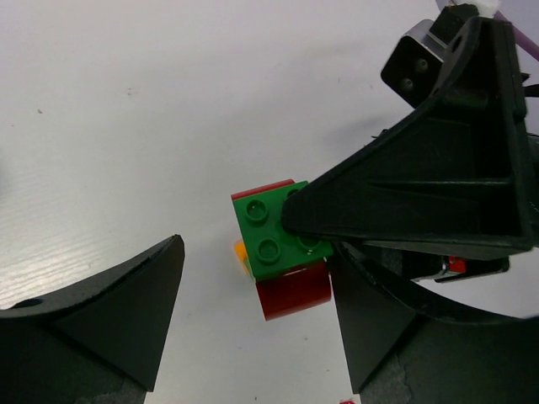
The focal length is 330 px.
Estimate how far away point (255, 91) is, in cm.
38.7
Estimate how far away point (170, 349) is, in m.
0.308
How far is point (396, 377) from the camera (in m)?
0.072
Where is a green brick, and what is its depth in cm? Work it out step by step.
Pixel: (275, 252)
Opposite edges: (272, 190), (293, 267)
Size in the image = sqrt((293 - 272)**2 + (267 - 190)**2) = 80 px
Actual size ~ 2.9 cm
Depth = focal length * actual size / size in the image = 330 * 2.9 / 80 = 12.0 cm
